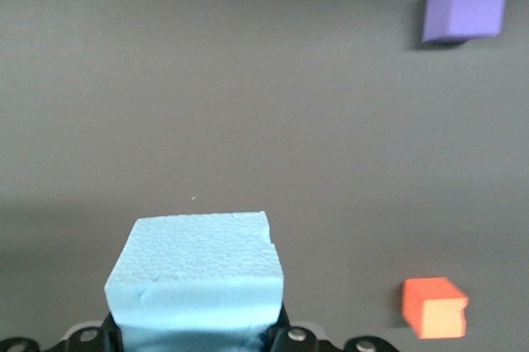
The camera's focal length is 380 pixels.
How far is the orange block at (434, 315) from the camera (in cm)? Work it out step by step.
Physical size ≈ 8.9 cm
Opposite edges: (434, 277), (434, 338)
Apparent size = 338 - 277 = 61 px
Distance = focal length × physical size / apparent size = 380 × 8.9 / 61 = 55.4 cm
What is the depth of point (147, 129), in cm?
54.7
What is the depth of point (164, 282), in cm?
13.1
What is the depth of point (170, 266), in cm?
14.1
